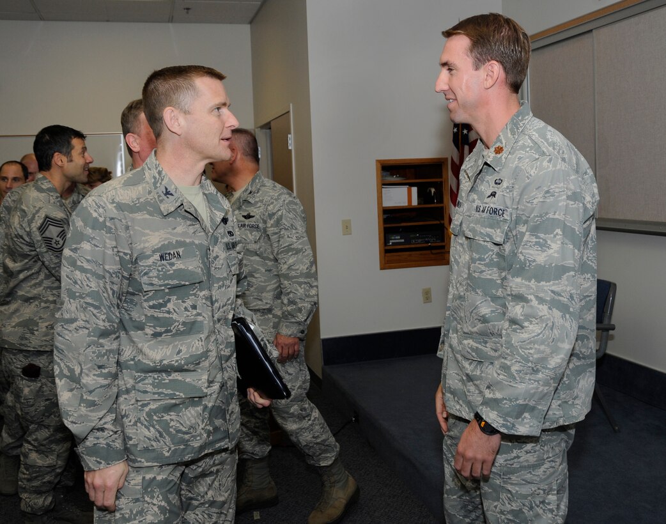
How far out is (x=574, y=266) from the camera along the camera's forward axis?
1.37m

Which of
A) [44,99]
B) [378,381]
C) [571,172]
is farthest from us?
[44,99]

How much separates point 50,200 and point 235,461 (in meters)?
1.67

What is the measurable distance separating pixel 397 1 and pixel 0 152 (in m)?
4.14

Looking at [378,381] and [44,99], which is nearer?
[378,381]

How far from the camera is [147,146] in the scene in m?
2.59

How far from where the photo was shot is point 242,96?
6746 mm

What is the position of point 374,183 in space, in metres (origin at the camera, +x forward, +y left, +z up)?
(4.83, -0.32, 0.60)

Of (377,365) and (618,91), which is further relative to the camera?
(377,365)

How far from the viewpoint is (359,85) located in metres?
4.73

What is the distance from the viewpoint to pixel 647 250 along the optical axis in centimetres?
358

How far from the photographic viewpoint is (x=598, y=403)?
3629 mm

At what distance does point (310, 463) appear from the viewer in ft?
9.44

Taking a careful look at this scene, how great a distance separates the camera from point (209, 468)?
1782 mm

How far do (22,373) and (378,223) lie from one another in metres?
2.78

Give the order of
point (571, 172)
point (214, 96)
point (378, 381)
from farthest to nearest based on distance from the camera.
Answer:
point (378, 381), point (214, 96), point (571, 172)

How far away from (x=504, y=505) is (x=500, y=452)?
129 millimetres

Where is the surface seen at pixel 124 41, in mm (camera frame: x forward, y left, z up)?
(6445, 2144, 2269)

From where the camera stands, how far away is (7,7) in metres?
5.78

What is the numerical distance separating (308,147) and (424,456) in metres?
2.62

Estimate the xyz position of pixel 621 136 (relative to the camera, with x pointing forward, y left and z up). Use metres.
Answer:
(3.67, -1.69, 0.74)

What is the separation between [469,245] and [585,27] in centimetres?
294

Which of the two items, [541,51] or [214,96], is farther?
[541,51]
